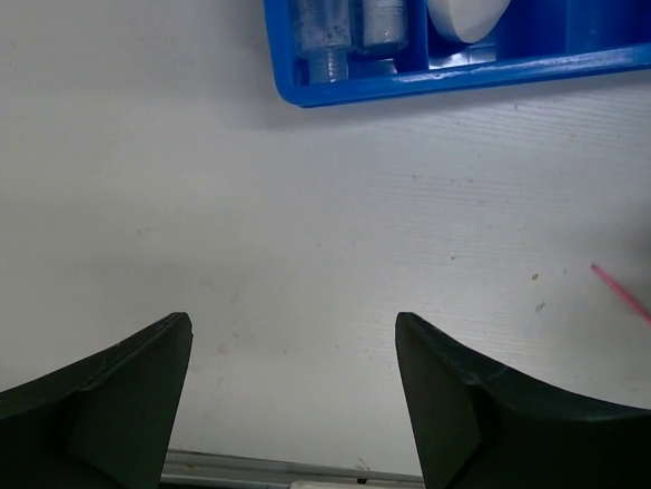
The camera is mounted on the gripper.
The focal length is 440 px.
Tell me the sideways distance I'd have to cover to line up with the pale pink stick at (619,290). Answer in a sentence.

My estimate is 265 millimetres right.

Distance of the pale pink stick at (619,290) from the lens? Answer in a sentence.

The pale pink stick at (619,290) sits about 357 millimetres away.

